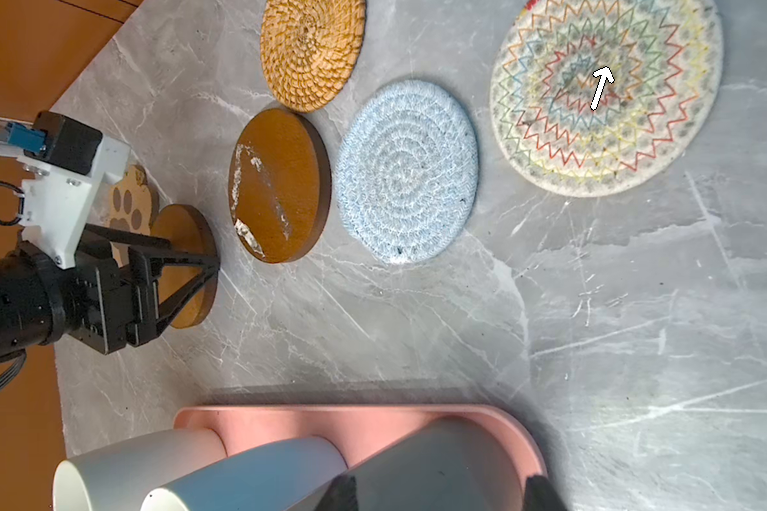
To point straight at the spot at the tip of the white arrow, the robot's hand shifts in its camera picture up.
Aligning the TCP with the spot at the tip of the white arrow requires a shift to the right.
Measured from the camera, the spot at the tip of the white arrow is 7.9 inches away.
